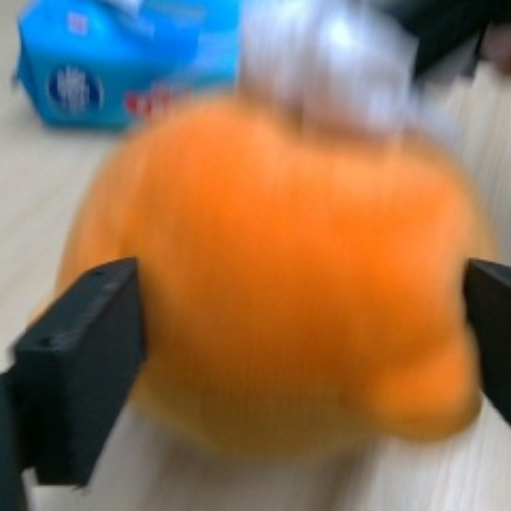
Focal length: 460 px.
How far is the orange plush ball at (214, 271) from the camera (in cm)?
9.4
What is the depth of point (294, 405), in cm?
9.4
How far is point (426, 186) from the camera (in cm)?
9.9
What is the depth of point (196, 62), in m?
0.267
